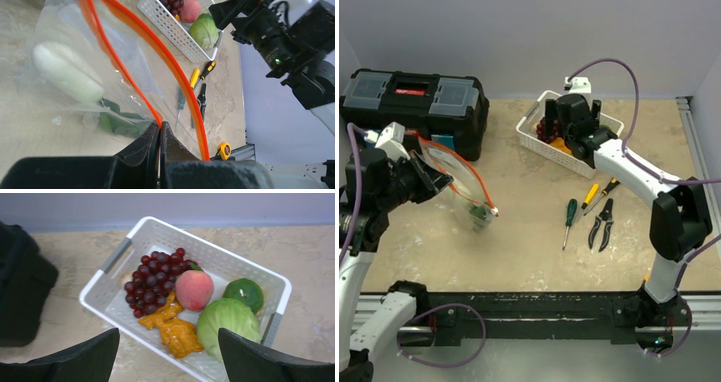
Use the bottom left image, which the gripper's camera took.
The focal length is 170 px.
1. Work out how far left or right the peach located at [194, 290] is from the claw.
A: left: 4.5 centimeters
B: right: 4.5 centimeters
B: right: 4.5 centimeters
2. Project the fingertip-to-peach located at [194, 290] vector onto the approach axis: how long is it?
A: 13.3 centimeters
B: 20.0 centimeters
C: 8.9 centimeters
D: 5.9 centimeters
A: 13.3 centimeters
